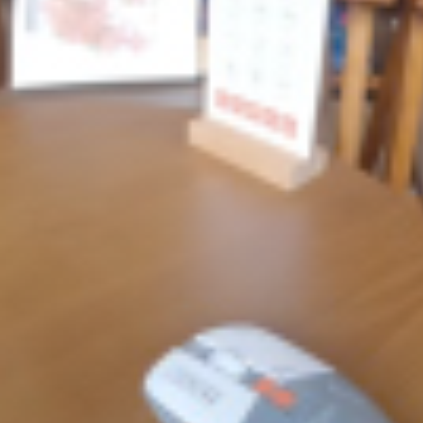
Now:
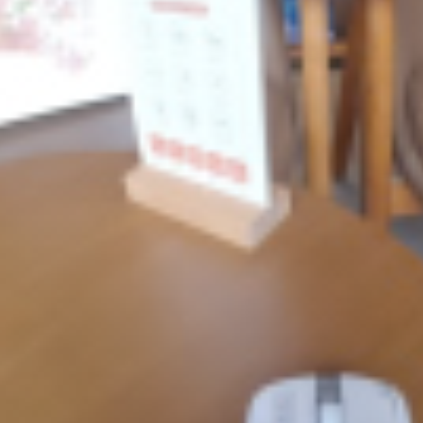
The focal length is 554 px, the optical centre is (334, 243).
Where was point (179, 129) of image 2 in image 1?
[245, 86]
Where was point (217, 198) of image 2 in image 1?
[266, 147]
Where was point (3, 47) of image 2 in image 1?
[72, 16]
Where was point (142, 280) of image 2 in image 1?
[194, 200]
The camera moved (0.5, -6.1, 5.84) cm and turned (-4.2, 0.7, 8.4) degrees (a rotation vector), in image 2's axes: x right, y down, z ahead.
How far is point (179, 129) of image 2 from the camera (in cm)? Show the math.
Match in image 1: (245, 86)
Lens distortion: too large to triangulate
Depth ≈ 31.5 cm
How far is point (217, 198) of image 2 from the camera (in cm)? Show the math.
Match in image 1: (266, 147)
Lens distortion: small
Without the rotation = (266, 147) rotated by (4.2, -0.7, -8.4) degrees = (242, 116)
Shift in y = 116 − 198 = -82 px
Pixels from centre = 116 − 243 = -127 px
Depth = (focal length × move down − pixels from centre × move ahead) / shift = (554 × (-6.1) − (-127) × 5.84) / (-82) = (-3379.4 − (-741.68)) / (-82) = -2637.72 / (-82) = 32.2 cm
